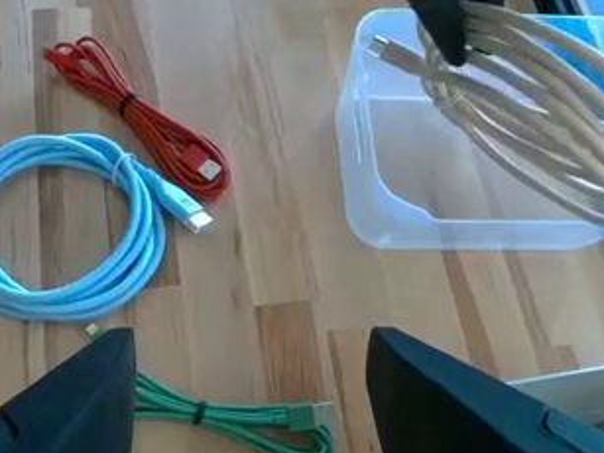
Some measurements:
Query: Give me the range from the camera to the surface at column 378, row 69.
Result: 19.3in
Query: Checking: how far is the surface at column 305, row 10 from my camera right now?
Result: 20.4in
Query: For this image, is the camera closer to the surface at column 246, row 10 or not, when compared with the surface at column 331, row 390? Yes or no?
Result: no
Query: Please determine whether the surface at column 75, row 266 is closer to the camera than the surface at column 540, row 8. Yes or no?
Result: yes
